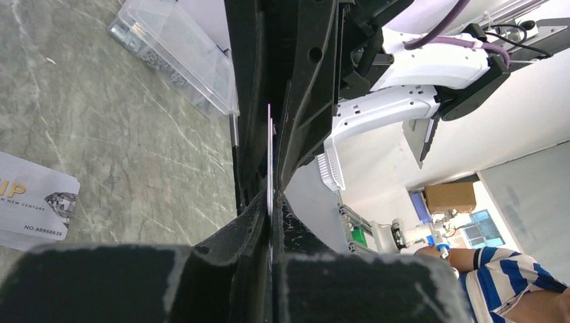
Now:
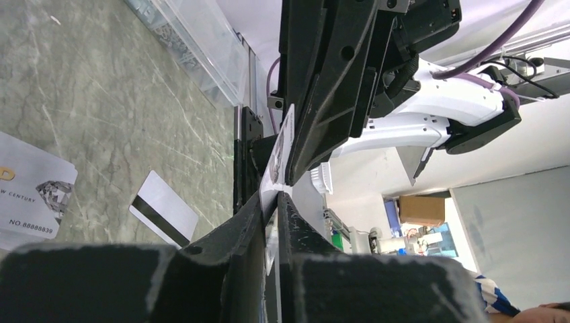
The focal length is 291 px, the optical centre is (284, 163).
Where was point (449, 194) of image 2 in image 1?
[477, 177]
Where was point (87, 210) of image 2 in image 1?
[93, 216]
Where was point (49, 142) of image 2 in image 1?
[54, 162]
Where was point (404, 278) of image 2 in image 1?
on the gripper
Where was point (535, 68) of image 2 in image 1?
[525, 31]
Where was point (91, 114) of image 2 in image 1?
[89, 135]
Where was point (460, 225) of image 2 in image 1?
[495, 207]
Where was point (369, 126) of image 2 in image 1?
[354, 111]
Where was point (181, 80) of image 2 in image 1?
[172, 98]
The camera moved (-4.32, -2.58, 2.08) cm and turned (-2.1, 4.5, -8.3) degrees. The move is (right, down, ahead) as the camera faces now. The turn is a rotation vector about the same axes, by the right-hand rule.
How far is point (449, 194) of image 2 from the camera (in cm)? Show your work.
Match in image 1: (477, 177)
Lens distortion: small
With the camera's turn undone = (477, 177) rotated by (2.1, -4.5, 8.3) degrees = (442, 191)
Shift in x = 442 − 449 = -7 px, too small to triangulate
Depth ≈ 254.8 cm
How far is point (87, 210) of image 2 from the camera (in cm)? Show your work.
Match in image 1: (93, 216)
Lens distortion: small
With the camera's turn undone = (93, 216) rotated by (2.1, -4.5, 8.3) degrees = (54, 177)
Shift in x = 54 − 87 = -33 px
Pixels from centre = 54 − 284 = -230 px
Depth = (focal length × move right − pixels from centre × move ahead) / shift = (291 × (-4.32) − (-230) × 2.08) / (-33) = (-1257.12 − (-478.4)) / (-33) = -778.72 / (-33) = 23.6 cm
